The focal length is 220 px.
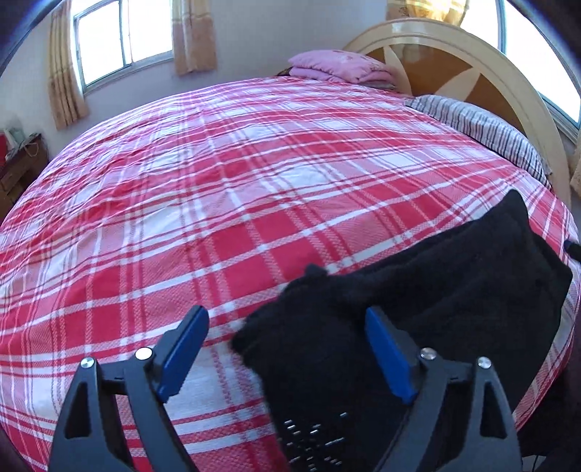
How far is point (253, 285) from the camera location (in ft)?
0.50

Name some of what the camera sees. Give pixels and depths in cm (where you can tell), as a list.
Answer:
- wooden headboard [453,47]
- striped pillow [483,131]
- folded pink blanket [337,67]: 83.3 cm
- black pants [417,301]: 12.6 cm
- bed [236,174]: 25.6 cm

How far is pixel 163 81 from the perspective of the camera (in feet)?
4.44

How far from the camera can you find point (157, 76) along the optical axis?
1298 millimetres

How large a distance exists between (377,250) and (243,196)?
0.14 m

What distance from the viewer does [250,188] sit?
0.768ft

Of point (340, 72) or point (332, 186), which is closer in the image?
point (332, 186)

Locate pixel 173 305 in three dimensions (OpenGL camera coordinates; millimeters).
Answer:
(-80, -42, -144)

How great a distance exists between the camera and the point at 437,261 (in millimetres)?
136

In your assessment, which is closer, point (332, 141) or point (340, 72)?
point (332, 141)

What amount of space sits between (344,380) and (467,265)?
0.14 metres

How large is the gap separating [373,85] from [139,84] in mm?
1916

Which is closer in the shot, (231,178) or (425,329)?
(425,329)

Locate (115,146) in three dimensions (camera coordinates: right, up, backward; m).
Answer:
(-0.422, 0.254, -0.396)

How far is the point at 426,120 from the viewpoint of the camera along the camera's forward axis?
509 millimetres

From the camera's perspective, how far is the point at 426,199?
0.21 metres

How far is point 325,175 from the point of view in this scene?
9.78 inches

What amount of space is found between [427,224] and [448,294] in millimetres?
88
